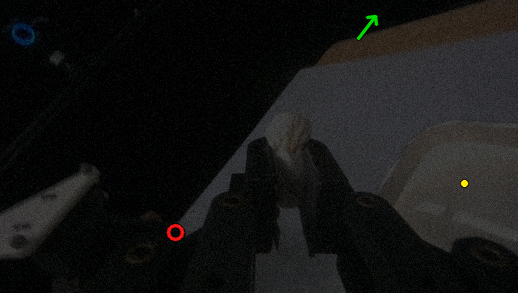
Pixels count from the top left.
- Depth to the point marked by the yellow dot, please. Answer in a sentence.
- The range from the camera to the point marked by the yellow dot is 0.194 metres.
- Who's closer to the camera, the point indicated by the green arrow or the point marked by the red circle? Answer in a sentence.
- Of the two, the point indicated by the green arrow and the point marked by the red circle, the one nearest the camera is the point marked by the red circle.
